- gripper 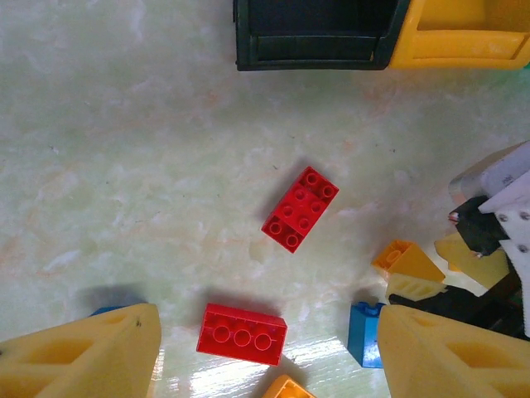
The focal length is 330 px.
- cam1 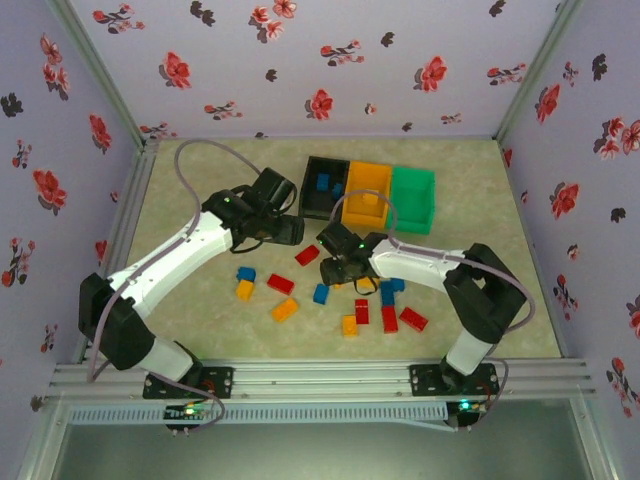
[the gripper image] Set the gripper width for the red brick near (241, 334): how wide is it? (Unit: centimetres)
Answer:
About 3.6cm
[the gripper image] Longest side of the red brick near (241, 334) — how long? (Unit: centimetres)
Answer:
About 6.4cm
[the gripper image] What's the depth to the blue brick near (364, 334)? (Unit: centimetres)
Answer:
About 24.7cm
